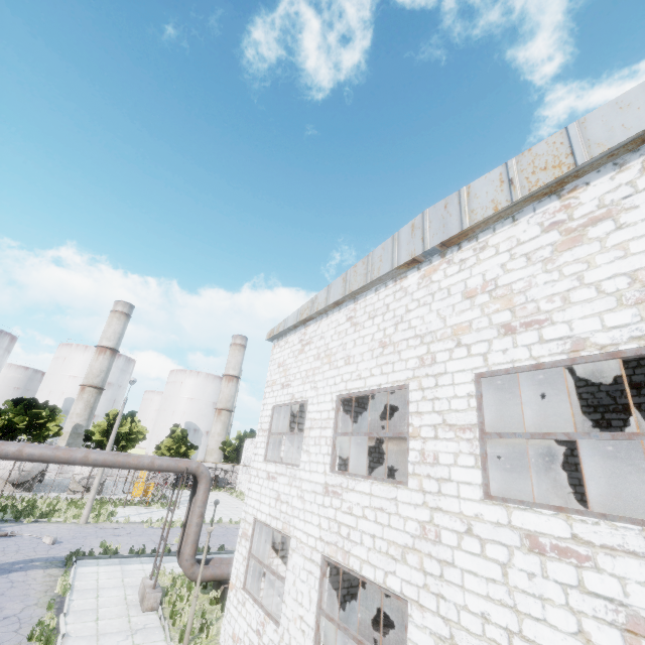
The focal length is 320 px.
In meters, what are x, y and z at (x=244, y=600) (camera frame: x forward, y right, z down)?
(10.50, -2.54, 9.04)

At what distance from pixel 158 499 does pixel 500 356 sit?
41287 mm

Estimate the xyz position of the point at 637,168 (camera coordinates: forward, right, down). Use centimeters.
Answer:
(489, 477, -233)

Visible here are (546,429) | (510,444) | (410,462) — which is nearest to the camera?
(410,462)

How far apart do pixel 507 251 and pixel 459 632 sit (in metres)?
6.51

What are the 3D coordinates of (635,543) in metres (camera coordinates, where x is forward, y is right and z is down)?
(3.76, 3.64, 2.58)

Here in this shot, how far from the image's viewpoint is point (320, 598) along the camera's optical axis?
7766 mm

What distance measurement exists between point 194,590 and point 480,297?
17630 millimetres

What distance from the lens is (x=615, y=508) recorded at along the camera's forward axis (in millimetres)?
10641

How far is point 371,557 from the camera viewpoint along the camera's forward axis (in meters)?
6.81

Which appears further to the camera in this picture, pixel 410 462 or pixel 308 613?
pixel 308 613

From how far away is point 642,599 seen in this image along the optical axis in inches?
141

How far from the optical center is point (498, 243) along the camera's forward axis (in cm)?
654

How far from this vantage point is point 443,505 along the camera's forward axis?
19.1 feet

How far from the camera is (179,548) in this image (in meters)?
14.4

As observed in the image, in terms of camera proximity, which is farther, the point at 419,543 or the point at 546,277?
the point at 419,543

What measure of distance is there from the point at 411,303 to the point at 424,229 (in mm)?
1904

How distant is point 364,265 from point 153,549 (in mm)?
20355

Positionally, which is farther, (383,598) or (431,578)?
(383,598)

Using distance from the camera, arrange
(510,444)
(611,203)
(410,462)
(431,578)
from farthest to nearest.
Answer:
(510,444) > (410,462) > (431,578) > (611,203)

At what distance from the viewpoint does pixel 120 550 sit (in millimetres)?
18609

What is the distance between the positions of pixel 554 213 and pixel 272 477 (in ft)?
36.2

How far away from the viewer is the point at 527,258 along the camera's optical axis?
5.92m
